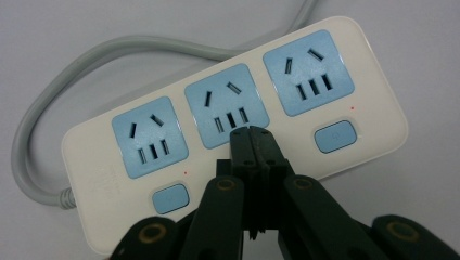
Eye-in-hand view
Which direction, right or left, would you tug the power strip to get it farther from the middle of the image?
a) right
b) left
a
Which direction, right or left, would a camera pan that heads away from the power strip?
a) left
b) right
a
